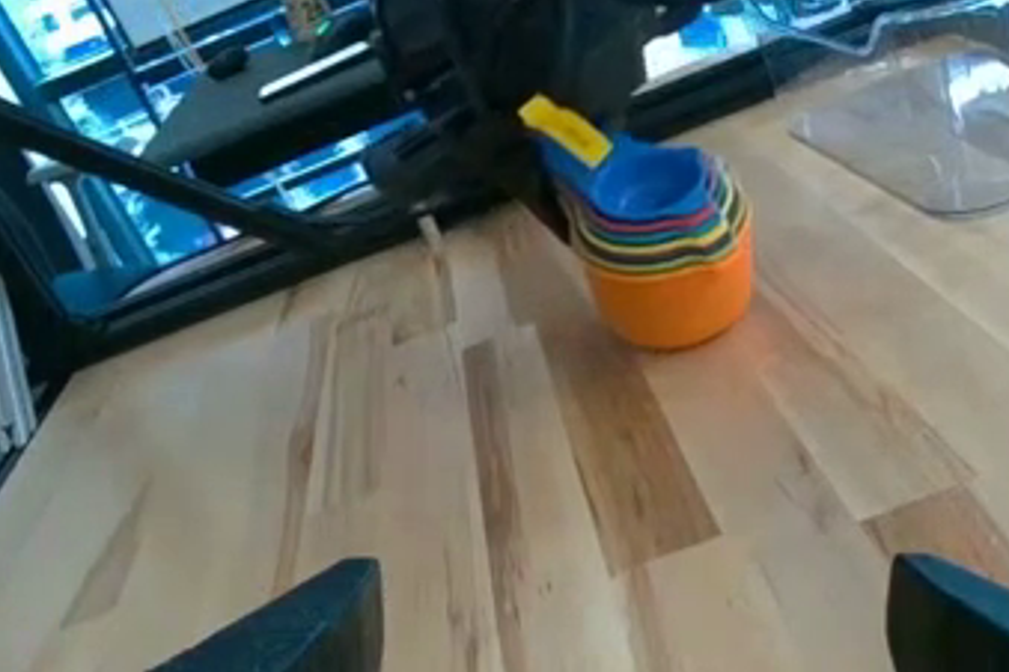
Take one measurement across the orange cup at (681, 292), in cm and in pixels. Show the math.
Actual size ≈ 7.3 cm
Endpoints: (600, 310), (751, 277)
Apparent size = √((751 − 600)² + (310 − 277)²) = 155 px
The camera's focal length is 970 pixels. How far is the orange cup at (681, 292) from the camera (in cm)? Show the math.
Depth = focal length × actual size ÷ apparent size = 970 × 7.3 ÷ 155 = 45.7 cm
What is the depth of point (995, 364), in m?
0.377
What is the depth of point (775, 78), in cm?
68.3
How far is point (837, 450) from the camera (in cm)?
36.8
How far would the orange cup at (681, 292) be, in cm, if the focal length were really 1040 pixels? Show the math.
Depth = focal length × actual size ÷ apparent size = 1040 × 7.3 ÷ 155 = 49.0 cm
